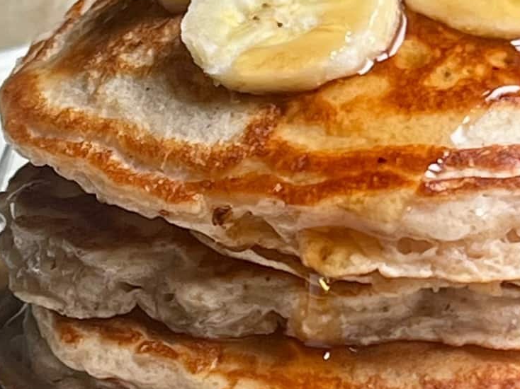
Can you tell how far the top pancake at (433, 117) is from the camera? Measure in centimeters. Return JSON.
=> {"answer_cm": 34.8}
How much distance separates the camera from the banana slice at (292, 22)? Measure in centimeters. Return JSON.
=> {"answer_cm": 35.4}
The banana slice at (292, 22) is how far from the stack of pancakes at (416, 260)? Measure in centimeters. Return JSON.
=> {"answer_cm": 3.9}
